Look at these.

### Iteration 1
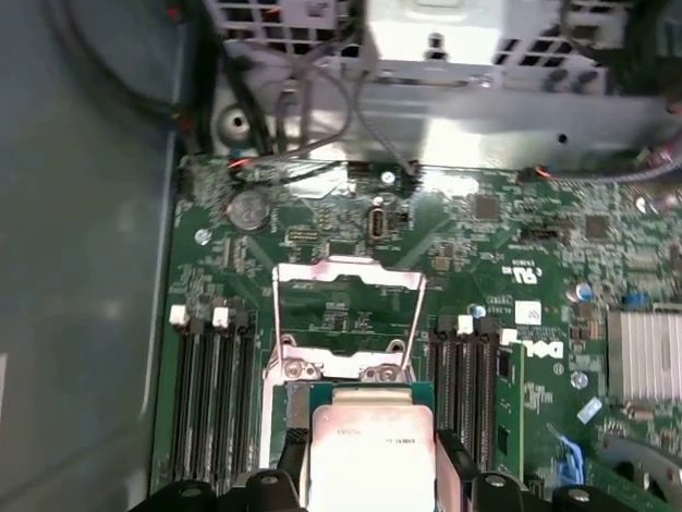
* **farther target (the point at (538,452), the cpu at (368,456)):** point at (538,452)

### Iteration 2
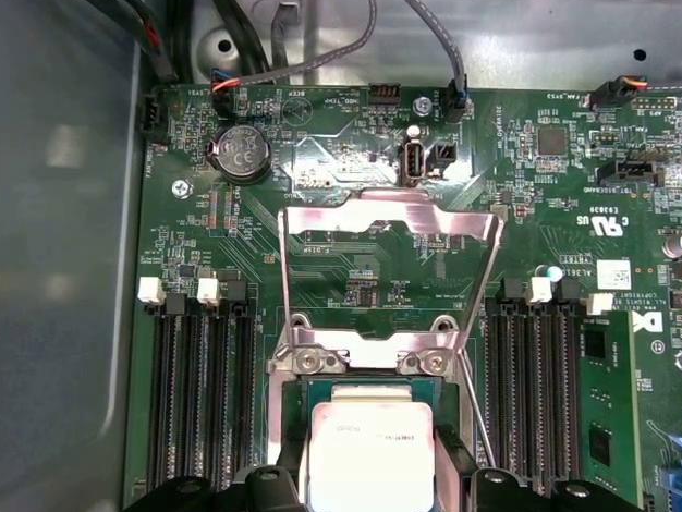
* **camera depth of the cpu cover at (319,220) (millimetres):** 122

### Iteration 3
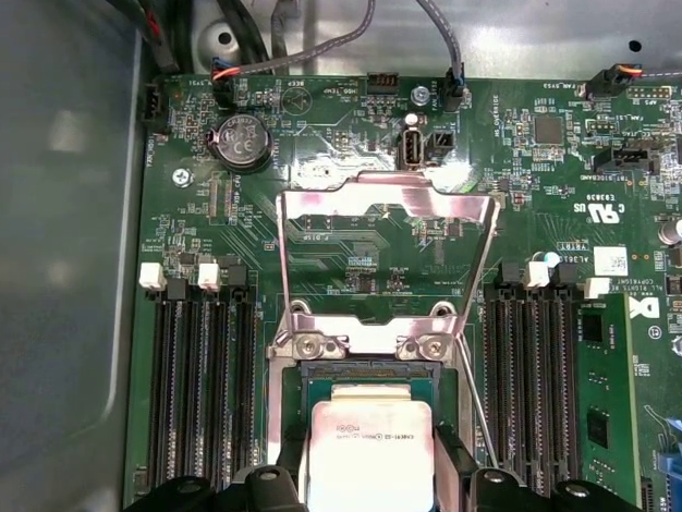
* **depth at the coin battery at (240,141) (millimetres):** 166

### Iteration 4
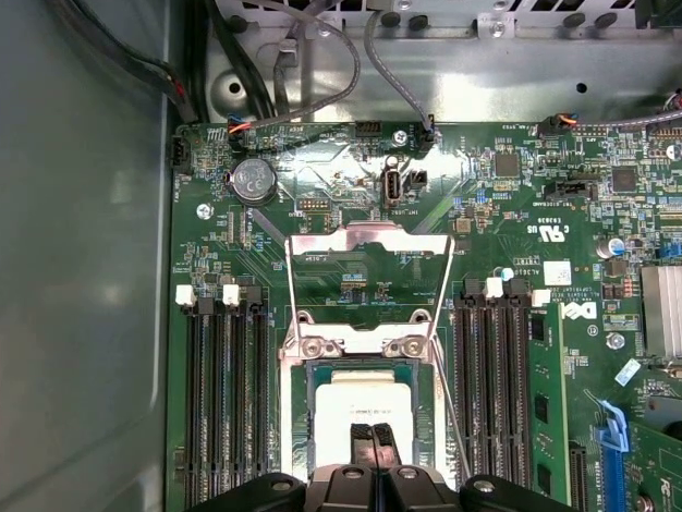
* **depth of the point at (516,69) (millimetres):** 230
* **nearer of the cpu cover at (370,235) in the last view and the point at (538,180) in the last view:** cpu cover at (370,235) in the last view
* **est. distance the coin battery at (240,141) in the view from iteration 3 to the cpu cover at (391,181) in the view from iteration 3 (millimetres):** 76
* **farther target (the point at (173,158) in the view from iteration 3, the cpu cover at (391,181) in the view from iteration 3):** point at (173,158) in the view from iteration 3
